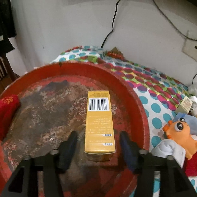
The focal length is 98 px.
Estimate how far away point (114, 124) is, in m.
0.161
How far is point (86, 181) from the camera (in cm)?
10.4
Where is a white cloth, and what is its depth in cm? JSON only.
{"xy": [171, 151], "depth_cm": 8.7}
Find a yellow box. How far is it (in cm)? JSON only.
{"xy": [99, 121], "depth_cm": 10.7}
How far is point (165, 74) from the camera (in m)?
0.279
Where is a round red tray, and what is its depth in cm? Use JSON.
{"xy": [130, 89], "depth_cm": 16.2}
